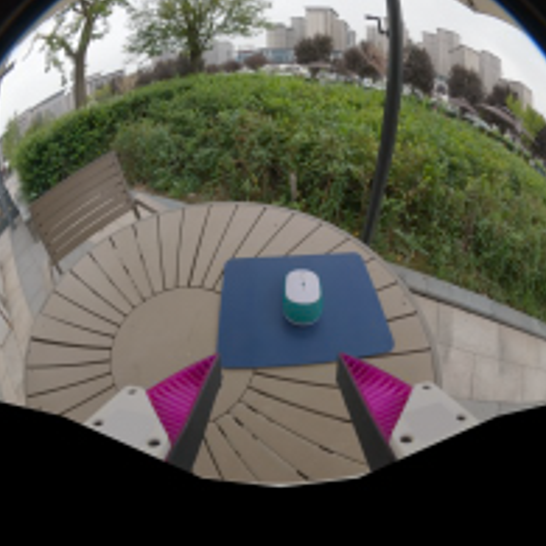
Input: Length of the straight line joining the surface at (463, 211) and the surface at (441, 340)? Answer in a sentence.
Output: The estimated distance from the surface at (441, 340) to the surface at (463, 211) is 90cm.
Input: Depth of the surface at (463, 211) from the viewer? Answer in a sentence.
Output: The range from the camera to the surface at (463, 211) is 127cm.
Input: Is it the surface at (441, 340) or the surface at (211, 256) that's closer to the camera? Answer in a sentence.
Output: Out of the surface at (441, 340) and the surface at (211, 256), closest to the camera is the surface at (211, 256).
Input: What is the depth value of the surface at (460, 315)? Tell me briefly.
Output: The camera is separated from the surface at (460, 315) by 124cm.
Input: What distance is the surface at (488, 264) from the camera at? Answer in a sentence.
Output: In camera coordinates, the surface at (488, 264) has a depth of 128cm.
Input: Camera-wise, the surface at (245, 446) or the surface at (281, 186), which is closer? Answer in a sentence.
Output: In the depth comparison of the surface at (245, 446) and the surface at (281, 186), the closer one is the surface at (245, 446).
